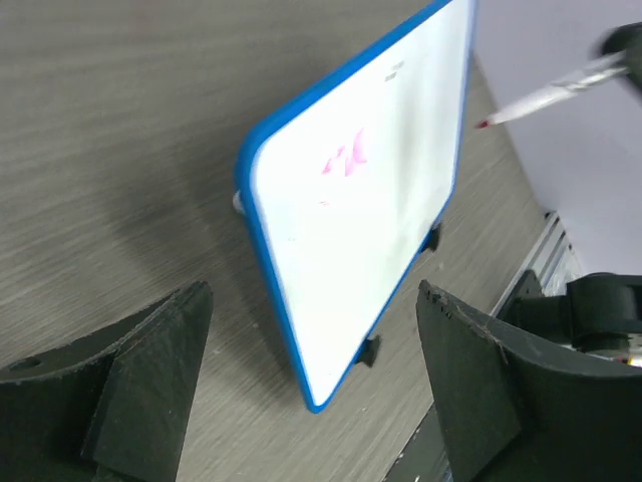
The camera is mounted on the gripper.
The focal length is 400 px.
Depth to the surface at (159,221), please. about 0.253 metres
Distance between the surface at (448,62) and the surface at (358,332) please about 0.226 metres
The surface at (159,221) and the surface at (88,344): distance? about 0.178 metres
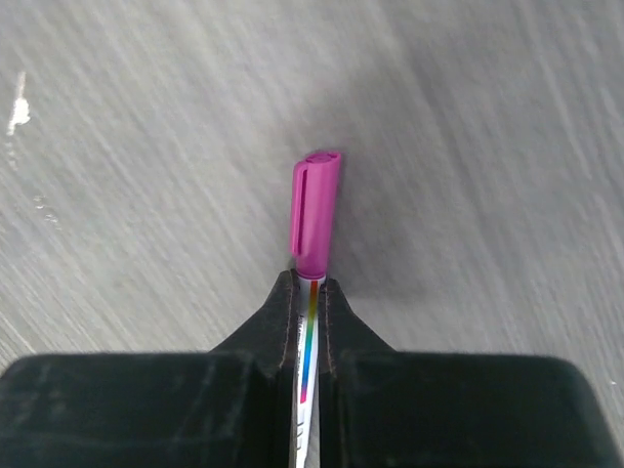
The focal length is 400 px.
Depth to the surface at (467,87), please. about 0.119 metres
Distance between the surface at (91,280) and the surface at (366,129) please about 0.125 metres
The surface at (442,73) and the surface at (344,157): distance? about 0.039 metres
